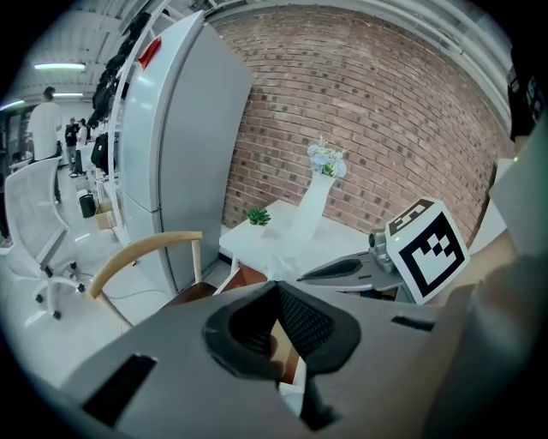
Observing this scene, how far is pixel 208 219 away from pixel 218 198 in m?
0.167

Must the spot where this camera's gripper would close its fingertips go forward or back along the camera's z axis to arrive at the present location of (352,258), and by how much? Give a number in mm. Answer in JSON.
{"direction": "forward", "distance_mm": 52}

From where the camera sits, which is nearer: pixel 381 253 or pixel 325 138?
pixel 381 253

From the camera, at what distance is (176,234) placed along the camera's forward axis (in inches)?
14.28

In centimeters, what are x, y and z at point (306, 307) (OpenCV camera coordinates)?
(1.9, 5.4, 6.8)

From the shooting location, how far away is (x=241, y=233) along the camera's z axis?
0.391 meters

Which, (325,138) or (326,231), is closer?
(326,231)

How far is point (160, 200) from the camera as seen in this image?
0.445m

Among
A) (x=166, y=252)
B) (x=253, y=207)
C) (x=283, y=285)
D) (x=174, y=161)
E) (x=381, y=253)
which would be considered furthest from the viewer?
(x=253, y=207)

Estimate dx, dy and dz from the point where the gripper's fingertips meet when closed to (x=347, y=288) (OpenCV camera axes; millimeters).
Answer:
(64, 17, 2)

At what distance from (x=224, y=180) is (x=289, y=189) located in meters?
0.454

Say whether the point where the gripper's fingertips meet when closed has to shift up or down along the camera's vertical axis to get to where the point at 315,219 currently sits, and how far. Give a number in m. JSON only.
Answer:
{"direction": "up", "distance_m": 0.049}

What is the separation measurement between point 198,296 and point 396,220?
64.1cm

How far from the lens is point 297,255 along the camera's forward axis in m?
0.376

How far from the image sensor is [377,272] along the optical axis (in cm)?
10.8

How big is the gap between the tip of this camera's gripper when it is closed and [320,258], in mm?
321

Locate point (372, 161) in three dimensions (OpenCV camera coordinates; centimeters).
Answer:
(58.2, -34.6, 64.0)

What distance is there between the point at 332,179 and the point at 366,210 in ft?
1.765

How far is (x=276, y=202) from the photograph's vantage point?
78.9 cm

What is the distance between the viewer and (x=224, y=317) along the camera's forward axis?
2.10 inches

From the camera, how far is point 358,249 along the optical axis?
20.85 inches

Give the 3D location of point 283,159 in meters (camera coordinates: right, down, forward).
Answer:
(0.052, -0.386, 0.791)

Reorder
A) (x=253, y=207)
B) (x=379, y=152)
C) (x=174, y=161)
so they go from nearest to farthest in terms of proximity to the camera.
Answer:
(x=174, y=161), (x=379, y=152), (x=253, y=207)

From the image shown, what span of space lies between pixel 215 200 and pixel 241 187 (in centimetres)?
22.0

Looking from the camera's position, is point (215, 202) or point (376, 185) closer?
point (376, 185)

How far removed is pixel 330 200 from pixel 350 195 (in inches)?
5.26

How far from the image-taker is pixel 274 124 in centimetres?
73.4
